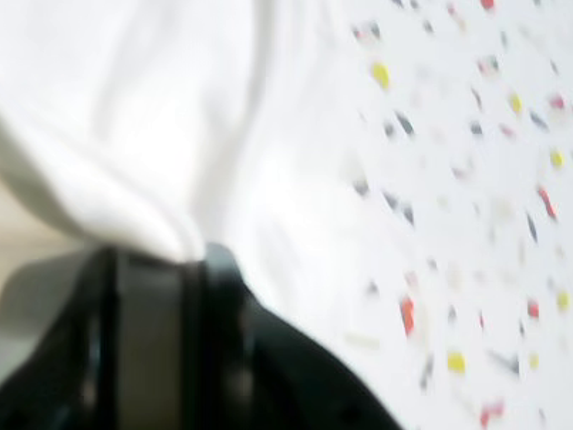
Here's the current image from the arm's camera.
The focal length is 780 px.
In this photo, of pixel (295, 93) and pixel (513, 86), the one closer to the camera is pixel (295, 93).
In this image, the depth of pixel (572, 284) is roughly 37.9 centimetres.
From where the picture was taken, pixel (411, 227) is about 30.6 centimetres away.
Of pixel (486, 292) and pixel (268, 71), the shallower in depth is pixel (268, 71).
Looking through the camera, pixel (147, 27) is about 23.7 centimetres away.
